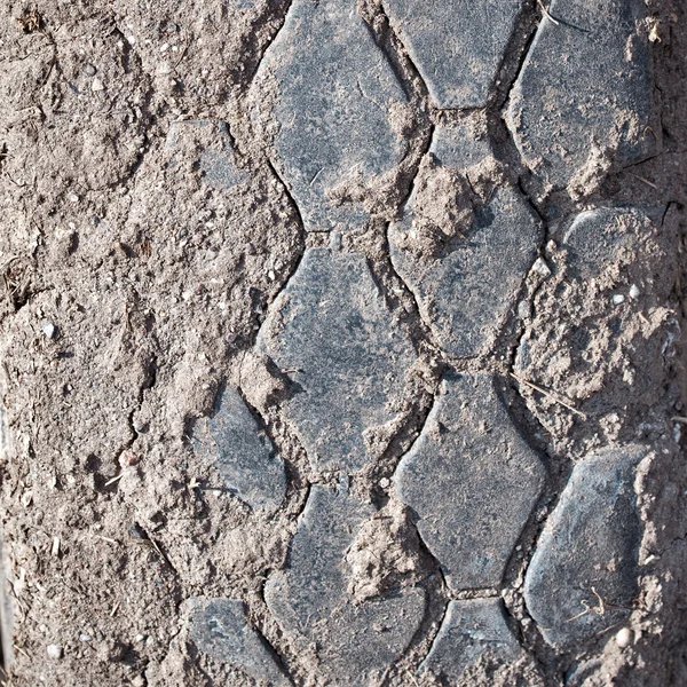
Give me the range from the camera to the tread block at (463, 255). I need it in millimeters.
304 mm
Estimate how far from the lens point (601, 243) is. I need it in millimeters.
307 mm
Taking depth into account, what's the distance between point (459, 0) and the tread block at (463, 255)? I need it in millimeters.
60 mm
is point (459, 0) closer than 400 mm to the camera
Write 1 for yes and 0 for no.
1
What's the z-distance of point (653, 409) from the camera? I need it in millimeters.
318 mm
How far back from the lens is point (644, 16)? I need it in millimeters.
307 mm
